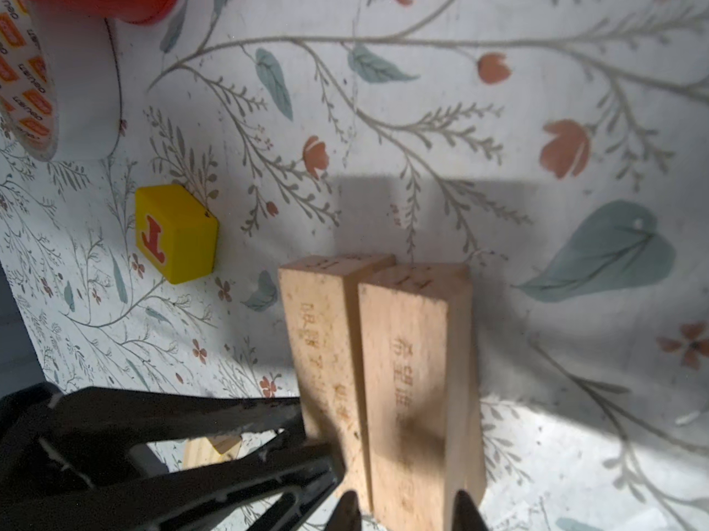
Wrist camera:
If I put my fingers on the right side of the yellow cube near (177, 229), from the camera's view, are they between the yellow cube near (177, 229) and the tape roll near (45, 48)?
no
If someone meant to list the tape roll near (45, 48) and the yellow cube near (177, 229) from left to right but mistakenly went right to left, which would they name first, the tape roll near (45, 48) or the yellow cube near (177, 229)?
the yellow cube
